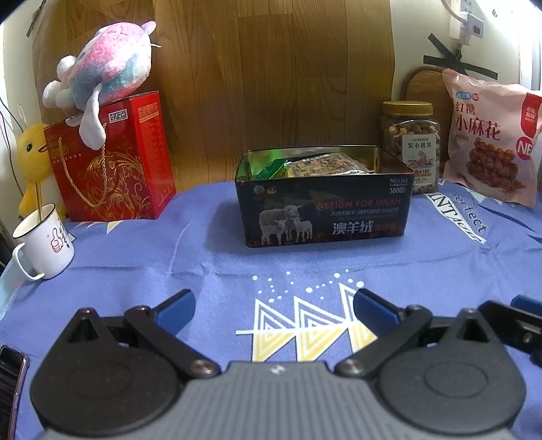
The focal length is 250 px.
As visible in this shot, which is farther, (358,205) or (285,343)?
(358,205)

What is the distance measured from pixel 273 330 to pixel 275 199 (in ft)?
0.433

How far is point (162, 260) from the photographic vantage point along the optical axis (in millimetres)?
279

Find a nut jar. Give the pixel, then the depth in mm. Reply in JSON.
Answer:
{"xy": [412, 146], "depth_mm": 340}

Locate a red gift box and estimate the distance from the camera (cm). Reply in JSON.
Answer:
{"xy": [112, 162], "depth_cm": 31.4}

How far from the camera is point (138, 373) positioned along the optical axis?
0.048m

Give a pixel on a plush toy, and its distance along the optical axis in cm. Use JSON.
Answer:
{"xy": [102, 71], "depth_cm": 21.6}

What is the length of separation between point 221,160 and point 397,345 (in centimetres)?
44.8

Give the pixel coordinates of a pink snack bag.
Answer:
(491, 146)

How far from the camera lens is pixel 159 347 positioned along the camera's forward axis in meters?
0.064

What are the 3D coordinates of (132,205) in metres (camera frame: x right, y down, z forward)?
(-0.233, -0.043, 0.358)

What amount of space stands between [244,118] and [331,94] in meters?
0.157

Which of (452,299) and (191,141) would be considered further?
(191,141)

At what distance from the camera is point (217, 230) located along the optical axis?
1.054ft

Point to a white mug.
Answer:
(46, 244)

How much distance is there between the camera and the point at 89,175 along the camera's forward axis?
12.60 inches

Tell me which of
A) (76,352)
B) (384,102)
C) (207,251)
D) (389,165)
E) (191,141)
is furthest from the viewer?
(191,141)

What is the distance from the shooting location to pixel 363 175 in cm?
24.7

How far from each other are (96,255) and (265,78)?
0.381m

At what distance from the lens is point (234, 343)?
195 mm

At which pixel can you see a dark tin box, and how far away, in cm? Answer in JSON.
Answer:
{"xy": [325, 213], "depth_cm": 27.3}

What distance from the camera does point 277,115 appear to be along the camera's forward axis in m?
0.407

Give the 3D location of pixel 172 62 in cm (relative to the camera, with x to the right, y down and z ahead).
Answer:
(-18.0, -29.4, 33.5)
